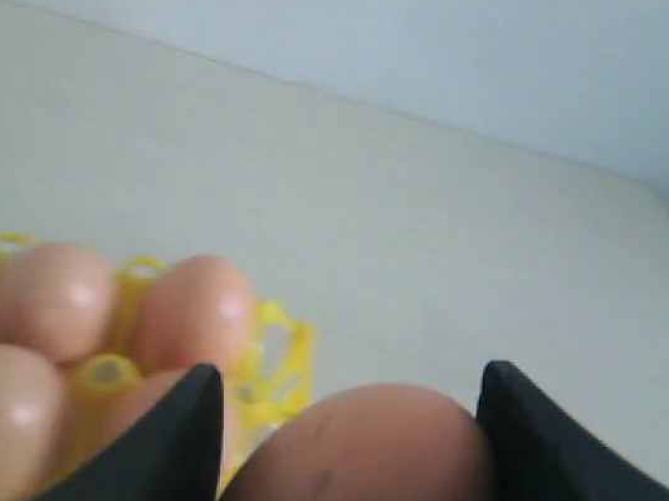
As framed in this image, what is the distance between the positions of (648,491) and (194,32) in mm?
458

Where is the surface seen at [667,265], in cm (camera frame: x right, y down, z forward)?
(26.2, 1.2, 48.4)

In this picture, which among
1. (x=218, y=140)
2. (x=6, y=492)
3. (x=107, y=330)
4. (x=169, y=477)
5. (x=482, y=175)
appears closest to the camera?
(x=169, y=477)

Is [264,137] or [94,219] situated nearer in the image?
[94,219]

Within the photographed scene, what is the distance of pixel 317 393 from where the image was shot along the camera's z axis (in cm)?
10.3

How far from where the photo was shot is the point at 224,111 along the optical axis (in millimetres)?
436

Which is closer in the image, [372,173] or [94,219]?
[94,219]

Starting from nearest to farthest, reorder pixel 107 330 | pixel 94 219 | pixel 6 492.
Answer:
pixel 6 492, pixel 107 330, pixel 94 219

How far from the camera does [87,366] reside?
21.4cm

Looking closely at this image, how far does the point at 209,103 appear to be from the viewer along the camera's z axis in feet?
1.44

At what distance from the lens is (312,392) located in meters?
0.29

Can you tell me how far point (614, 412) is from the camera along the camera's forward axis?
1.144ft

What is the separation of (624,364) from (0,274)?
0.34m

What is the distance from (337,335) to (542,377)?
12.3 centimetres

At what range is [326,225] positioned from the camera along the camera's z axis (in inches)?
15.11

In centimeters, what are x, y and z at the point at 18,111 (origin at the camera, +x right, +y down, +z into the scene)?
(-18.3, -8.1, 36.8)

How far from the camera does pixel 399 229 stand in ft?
1.33

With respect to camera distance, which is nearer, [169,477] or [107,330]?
[169,477]

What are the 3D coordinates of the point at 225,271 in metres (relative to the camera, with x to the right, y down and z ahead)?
(-0.041, 0.008, 0.234)

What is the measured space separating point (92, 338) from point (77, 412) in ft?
0.09

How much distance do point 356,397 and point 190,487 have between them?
2.8cm

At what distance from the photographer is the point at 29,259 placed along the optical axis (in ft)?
0.69

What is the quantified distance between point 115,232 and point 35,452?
16.3 cm
